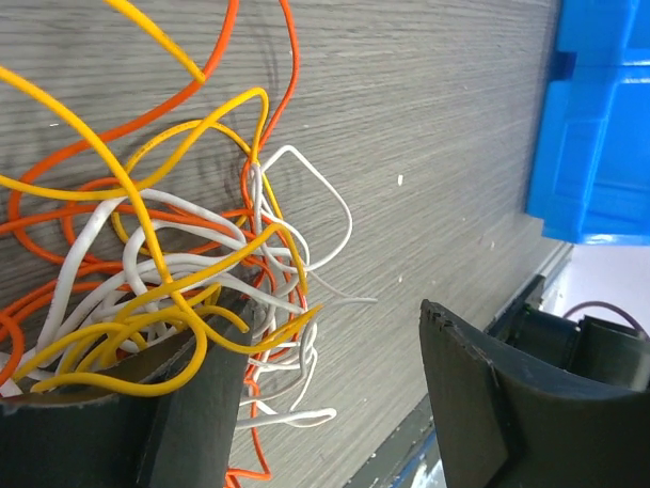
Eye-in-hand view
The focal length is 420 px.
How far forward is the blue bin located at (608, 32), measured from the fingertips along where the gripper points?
259 mm.
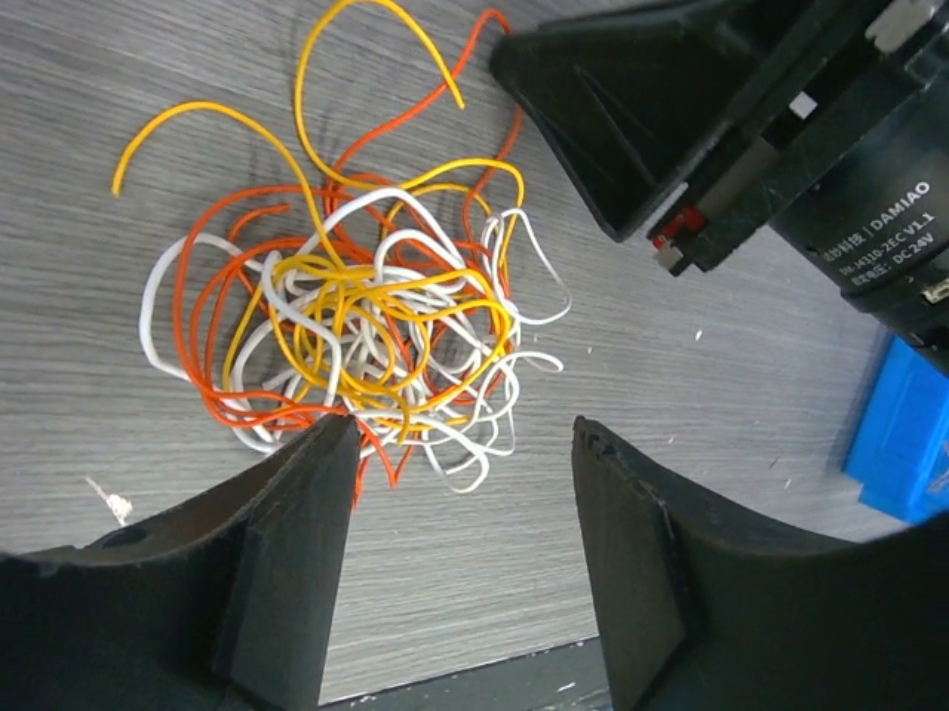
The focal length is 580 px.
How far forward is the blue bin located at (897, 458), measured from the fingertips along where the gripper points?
132 mm.
